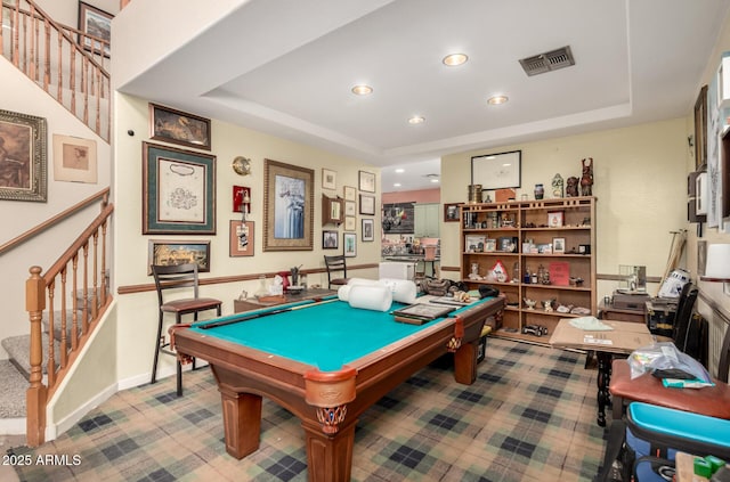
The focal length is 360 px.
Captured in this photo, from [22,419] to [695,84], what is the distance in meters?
5.62

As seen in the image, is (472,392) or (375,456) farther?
(472,392)

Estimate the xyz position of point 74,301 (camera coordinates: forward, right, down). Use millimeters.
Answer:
(2566, -2092, 436)

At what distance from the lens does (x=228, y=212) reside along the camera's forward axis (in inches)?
156

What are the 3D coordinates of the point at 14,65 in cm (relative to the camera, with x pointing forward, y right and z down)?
(317, -312, -156)

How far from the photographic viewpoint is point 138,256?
10.6 ft

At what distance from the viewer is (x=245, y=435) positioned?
212 centimetres

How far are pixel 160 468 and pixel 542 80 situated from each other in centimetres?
405

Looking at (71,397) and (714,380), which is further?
(71,397)

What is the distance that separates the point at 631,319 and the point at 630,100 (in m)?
2.15

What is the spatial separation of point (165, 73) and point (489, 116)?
3.30 metres

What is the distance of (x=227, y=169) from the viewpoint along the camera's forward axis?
393 cm

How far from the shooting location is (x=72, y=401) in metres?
2.54

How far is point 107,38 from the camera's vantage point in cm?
493

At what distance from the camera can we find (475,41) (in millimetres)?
2551

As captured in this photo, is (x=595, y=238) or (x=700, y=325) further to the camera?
(x=595, y=238)

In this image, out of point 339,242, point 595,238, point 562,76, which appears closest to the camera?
point 562,76

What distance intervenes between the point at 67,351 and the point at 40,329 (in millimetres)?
560

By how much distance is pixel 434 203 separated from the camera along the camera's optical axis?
9.62 meters

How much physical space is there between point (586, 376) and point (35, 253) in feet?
17.4

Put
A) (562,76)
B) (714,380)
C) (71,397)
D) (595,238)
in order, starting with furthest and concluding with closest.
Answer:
(595,238)
(562,76)
(71,397)
(714,380)

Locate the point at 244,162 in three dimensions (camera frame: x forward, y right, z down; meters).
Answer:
(4.06, -1.37, -0.90)

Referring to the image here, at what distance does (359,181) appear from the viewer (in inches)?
230
